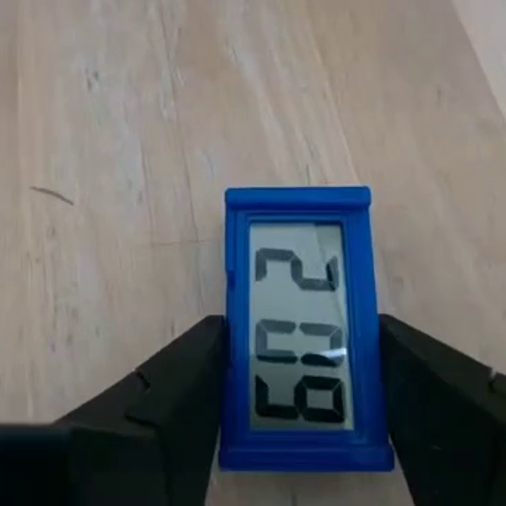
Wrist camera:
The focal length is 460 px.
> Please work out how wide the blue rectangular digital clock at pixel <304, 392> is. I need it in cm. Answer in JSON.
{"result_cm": 3.2}
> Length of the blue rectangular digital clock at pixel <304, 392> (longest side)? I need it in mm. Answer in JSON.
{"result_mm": 60}
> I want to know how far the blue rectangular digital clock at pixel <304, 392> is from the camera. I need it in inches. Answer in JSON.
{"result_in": 3.7}
